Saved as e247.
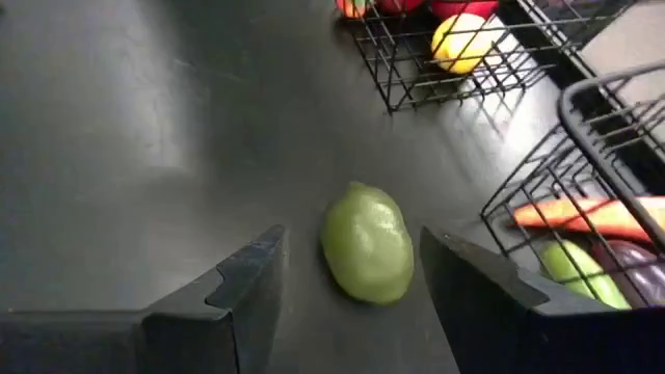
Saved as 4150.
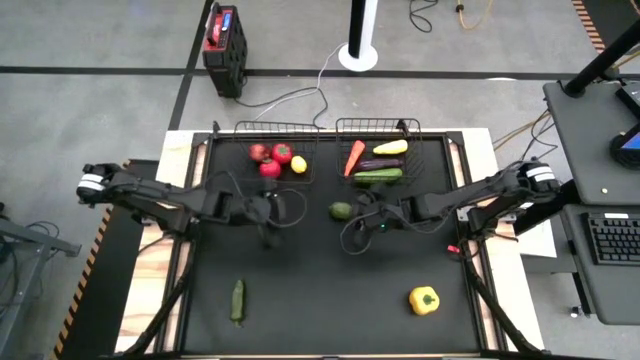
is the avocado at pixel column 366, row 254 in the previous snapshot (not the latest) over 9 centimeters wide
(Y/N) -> N
